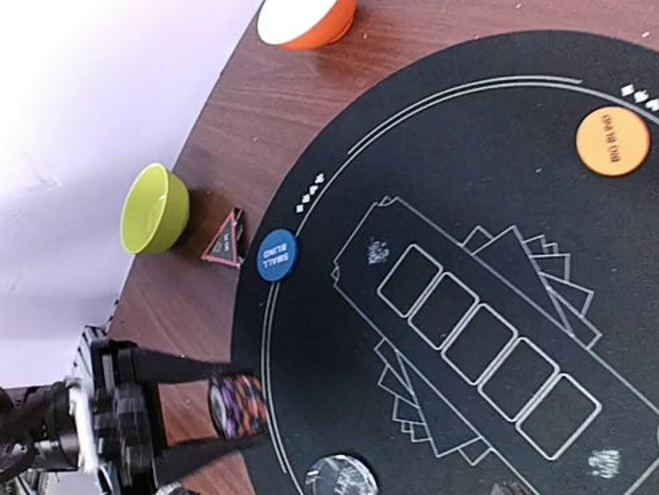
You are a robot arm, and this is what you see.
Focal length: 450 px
Depth of the surface at 171,398 from the viewer? Measure in mm. A rough figure will do. Digits only.
476
What's the depth to the surface at 463,140? Measure in mm. A rough figure will do. Digits only.
323
From where this photo was taken, how far away is the surface at 66,106? Measure in mm. A rough figure will do. Digits only.
512
Camera distance of the surface at 212,287? Measure in mm. A rough figure will do. Digits only.
469
At what distance from the camera does the surface at 111,367 appear? Measure in mm. A rough figure will do. Digits only.
240
